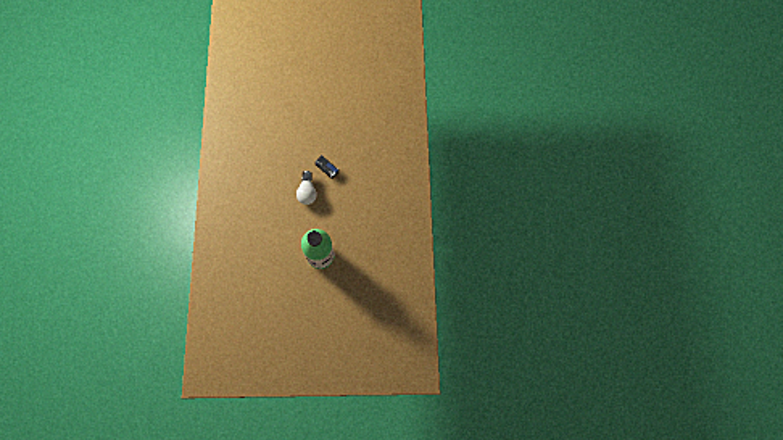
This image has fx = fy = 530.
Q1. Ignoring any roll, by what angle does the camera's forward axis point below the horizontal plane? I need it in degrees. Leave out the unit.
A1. 75

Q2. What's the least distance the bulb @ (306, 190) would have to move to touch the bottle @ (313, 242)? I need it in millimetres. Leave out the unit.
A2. 91

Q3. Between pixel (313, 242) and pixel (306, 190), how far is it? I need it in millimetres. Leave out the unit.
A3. 208

